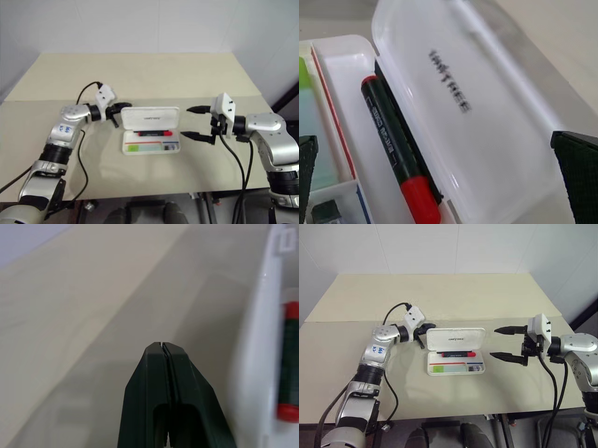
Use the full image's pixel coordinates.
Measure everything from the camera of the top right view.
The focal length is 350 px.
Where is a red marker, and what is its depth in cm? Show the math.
Location: (394, 151)
Edges: (389, 158), (410, 150)
Apparent size = √((410 − 389)² + (158 − 150)²) = 22 px
Physical size ≈ 1.6 cm
Depth = focal length × physical size ÷ apparent size = 350 × 1.6 ÷ 22 = 25.5 cm
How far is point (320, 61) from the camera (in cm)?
30.2
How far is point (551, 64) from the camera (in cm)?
35.4
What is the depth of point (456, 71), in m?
0.20
